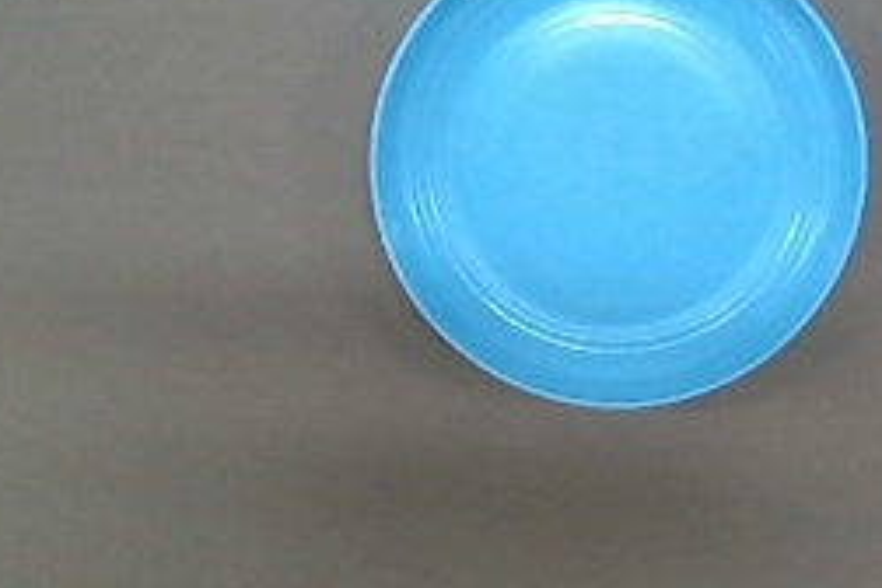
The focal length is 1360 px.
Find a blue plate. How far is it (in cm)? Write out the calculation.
Pixel: (621, 124)
Edges: (372, 162), (866, 162)
Size in the image = 866 − 372 = 494 px
Real size ≈ 19.7 cm
Distance from the camera = focal length × real size / size in the image = 1360 × 19.7 / 494 = 54.2 cm
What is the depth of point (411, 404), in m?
0.576
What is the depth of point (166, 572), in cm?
58.3
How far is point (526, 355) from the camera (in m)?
0.556
